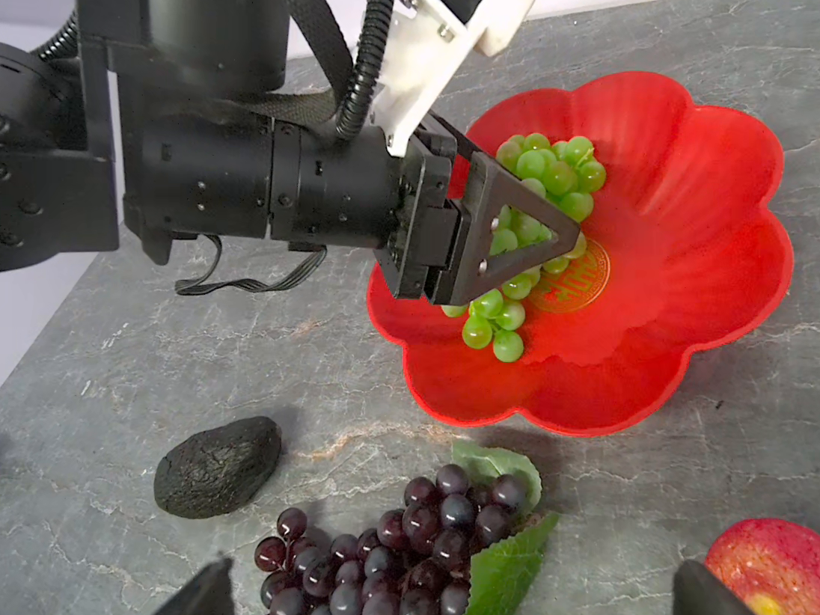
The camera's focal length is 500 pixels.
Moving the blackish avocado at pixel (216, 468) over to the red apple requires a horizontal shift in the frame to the right.
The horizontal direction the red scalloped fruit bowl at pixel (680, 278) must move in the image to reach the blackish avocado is left.
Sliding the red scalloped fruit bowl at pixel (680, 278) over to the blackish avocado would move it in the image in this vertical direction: down.
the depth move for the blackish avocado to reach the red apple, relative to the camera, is closer
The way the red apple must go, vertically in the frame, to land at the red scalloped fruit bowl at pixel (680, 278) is up.
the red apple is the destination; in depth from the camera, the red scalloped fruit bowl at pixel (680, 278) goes closer
